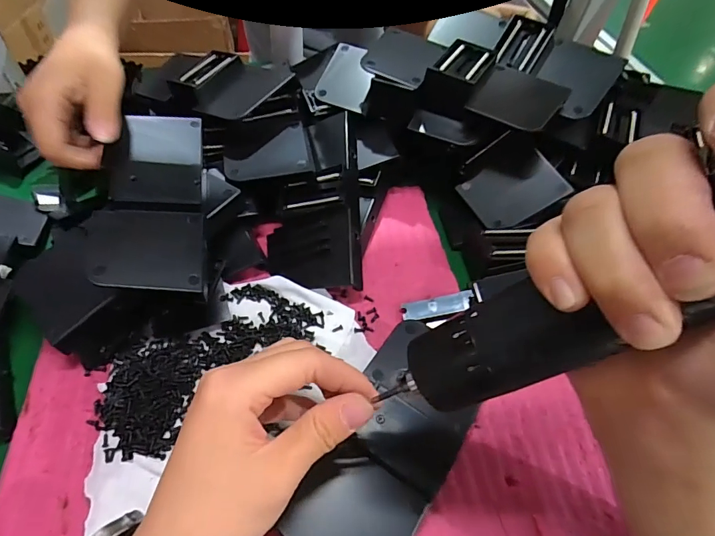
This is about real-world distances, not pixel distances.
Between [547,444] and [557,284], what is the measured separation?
18.8cm

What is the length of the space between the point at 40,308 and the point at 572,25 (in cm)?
68.6

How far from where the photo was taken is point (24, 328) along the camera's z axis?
30.0 centimetres

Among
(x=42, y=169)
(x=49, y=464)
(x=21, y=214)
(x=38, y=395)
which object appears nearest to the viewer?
(x=49, y=464)

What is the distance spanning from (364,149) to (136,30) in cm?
129.9

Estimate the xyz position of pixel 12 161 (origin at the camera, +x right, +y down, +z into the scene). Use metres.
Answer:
(-0.337, -0.103, 0.390)

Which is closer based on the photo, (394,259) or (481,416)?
(481,416)

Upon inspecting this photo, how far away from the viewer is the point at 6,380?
0.279 meters

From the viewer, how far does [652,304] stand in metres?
0.123

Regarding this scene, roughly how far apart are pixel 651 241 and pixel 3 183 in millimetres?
524

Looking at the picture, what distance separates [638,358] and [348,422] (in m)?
0.118

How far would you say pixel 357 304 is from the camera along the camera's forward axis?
1.109 ft

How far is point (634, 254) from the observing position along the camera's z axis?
0.411ft

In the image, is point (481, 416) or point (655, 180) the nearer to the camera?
point (655, 180)

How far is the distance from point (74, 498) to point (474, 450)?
0.245 m

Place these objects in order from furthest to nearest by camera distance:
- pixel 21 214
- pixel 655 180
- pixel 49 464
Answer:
pixel 21 214 → pixel 49 464 → pixel 655 180

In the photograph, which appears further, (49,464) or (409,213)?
(409,213)

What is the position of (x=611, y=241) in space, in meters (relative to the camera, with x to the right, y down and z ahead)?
(0.071, -0.007, 0.128)

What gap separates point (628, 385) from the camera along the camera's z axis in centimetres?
15.6

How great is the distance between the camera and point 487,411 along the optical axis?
0.299 meters

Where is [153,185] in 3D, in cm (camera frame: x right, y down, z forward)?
(-14.2, -5.7, 28.5)

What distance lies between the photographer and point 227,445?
179mm

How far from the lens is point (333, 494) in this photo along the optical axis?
0.267 meters
